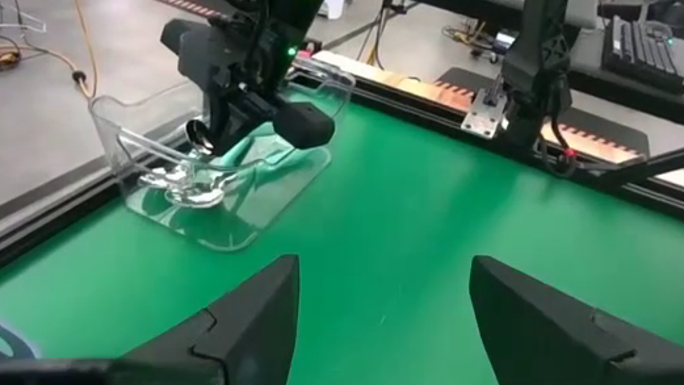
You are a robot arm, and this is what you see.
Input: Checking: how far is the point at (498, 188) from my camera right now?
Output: 22.1 inches
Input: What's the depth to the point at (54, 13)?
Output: 117.6 inches
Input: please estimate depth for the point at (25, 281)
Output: 13.4 inches
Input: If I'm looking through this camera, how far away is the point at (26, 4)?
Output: 118.9 inches
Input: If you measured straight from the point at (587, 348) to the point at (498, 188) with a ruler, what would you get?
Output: 20.8 inches
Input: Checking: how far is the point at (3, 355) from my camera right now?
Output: 9.7 inches
